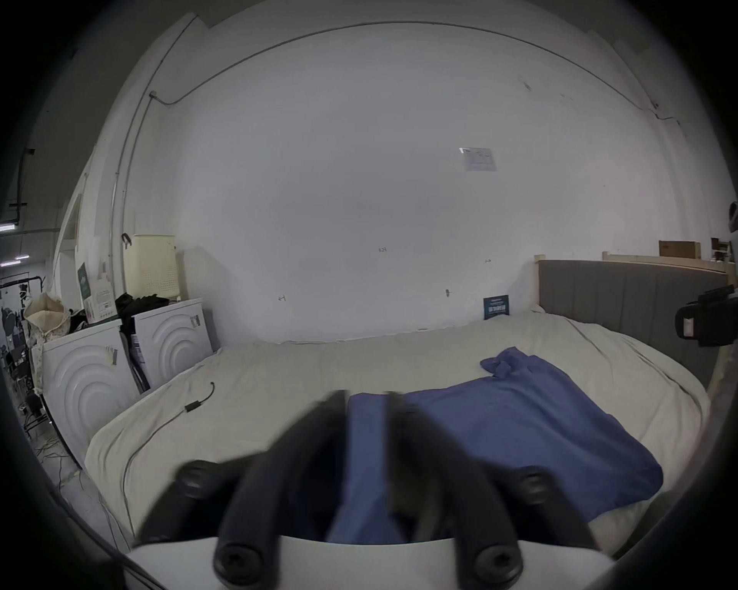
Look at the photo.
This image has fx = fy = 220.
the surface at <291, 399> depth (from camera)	595 mm
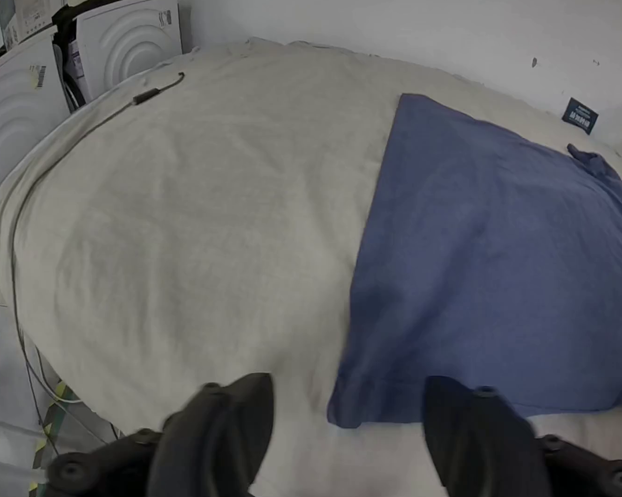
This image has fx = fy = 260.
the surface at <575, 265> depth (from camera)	188 mm
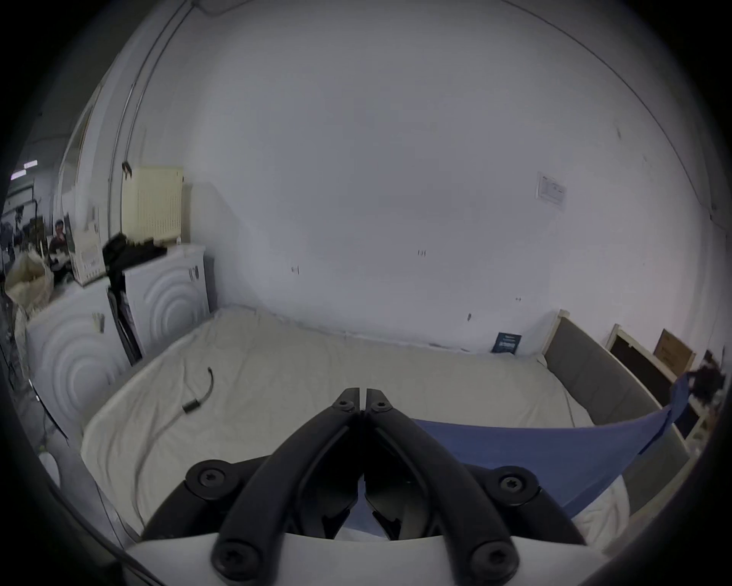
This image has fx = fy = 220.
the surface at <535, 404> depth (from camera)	668 mm
